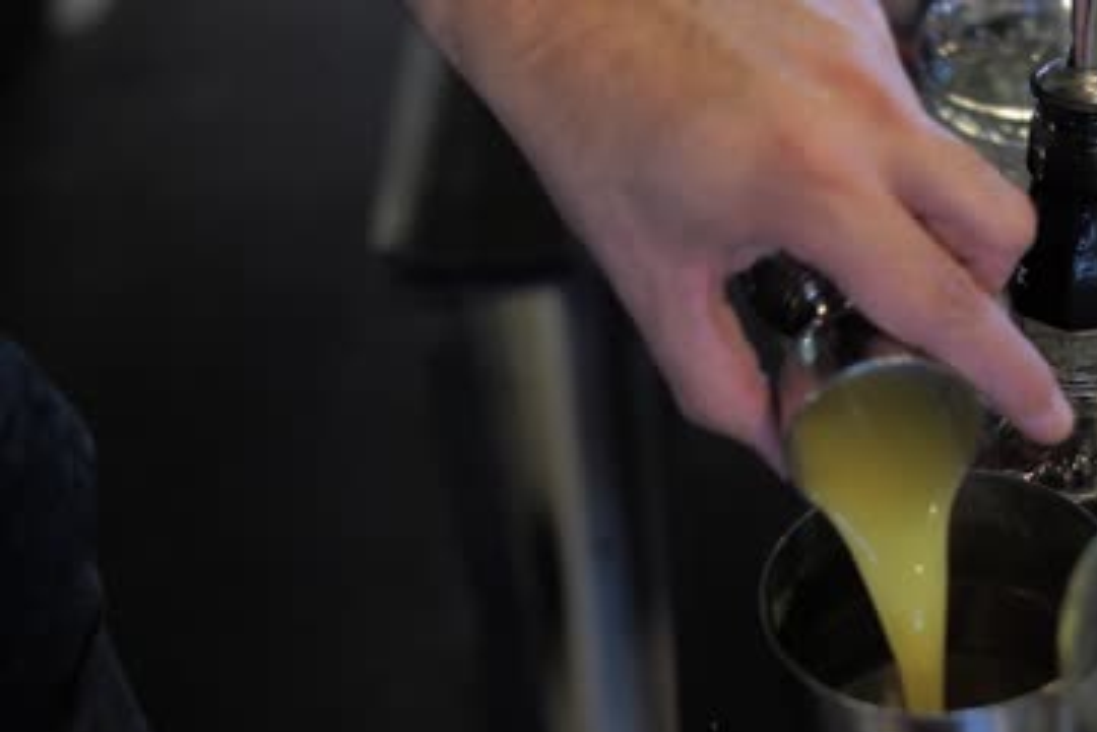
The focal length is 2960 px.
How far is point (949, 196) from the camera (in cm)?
100.9
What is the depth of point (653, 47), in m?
1.06
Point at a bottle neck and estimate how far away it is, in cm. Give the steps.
Location: (1086, 224)
Edges: (1083, 330), (1089, 114)
Size in pixels = √((1089 - 1083)² + (330 - 114)²) = 216 px
Actual size ≈ 7.5 cm
Distance from the camera = focal length × actual size / size in pixels = 2960 × 7.5 / 216 = 102.8 cm
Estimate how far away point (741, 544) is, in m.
1.21
